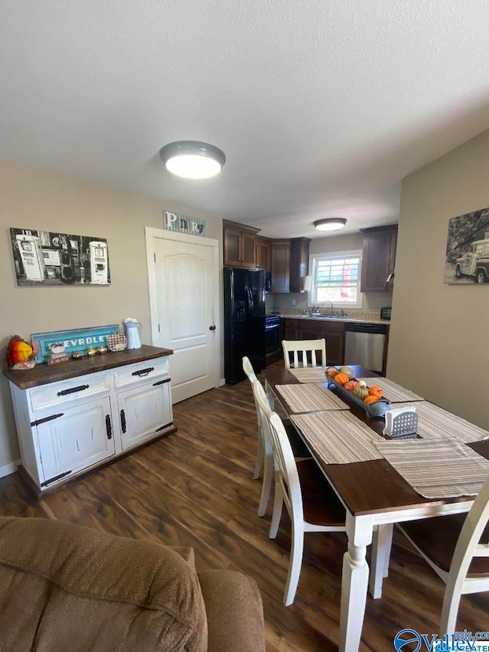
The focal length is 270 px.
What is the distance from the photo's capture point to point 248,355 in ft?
13.7

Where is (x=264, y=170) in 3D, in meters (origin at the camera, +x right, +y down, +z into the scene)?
(0.16, -1.26, 2.23)

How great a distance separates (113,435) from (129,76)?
2314 mm

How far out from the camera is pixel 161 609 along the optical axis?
0.45 m

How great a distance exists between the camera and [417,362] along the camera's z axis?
2346 mm

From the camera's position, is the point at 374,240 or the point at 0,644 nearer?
the point at 0,644

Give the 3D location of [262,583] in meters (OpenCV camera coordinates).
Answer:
(0.09, 1.25, 1.31)

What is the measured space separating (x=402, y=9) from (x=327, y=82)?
1.20 ft

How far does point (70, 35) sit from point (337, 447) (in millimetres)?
1958

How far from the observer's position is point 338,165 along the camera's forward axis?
2.16 m

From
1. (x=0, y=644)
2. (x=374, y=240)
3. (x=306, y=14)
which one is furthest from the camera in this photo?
(x=374, y=240)

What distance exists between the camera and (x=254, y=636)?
0.57 m

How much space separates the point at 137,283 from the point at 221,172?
136cm

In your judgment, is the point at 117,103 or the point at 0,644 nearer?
the point at 0,644

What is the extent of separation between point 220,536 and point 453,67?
8.54ft

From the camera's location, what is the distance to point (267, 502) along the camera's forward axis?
5.76 ft

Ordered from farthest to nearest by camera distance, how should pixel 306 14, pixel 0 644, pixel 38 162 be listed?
pixel 38 162 > pixel 306 14 > pixel 0 644

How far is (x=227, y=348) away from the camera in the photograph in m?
3.92

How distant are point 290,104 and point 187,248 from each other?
2068mm

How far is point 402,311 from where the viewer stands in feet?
8.19

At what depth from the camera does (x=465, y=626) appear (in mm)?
1132

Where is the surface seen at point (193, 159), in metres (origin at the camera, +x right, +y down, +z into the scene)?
(-0.34, -1.11, 1.84)

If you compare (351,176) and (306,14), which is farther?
(351,176)
